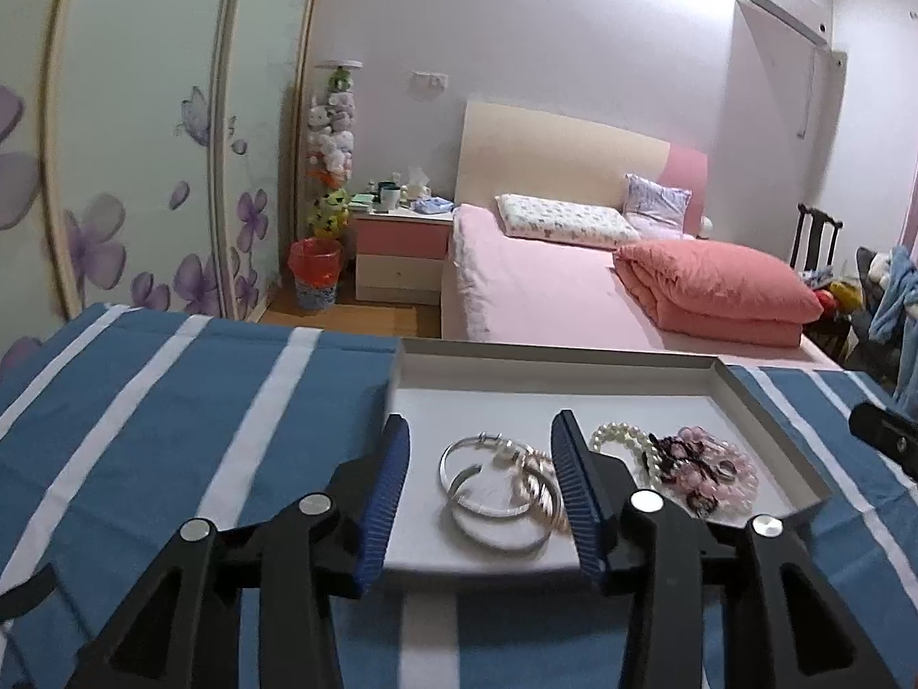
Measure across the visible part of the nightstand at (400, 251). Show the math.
Actual span ≈ 45.5 cm
Endpoints: (398, 302), (402, 208)
Apparent span = √((402 − 398)² + (302 − 208)²) = 94 px
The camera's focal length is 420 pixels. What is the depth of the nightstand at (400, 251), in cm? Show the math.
Depth = focal length × actual span ÷ apparent span = 420 × 45.5 ÷ 94 = 203.3 cm
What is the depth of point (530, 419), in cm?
32.1
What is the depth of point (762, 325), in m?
1.181
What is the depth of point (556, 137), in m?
2.000
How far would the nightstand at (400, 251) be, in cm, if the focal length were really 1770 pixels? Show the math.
Depth = focal length × actual span ÷ apparent span = 1770 × 45.5 ÷ 94 = 856.8 cm
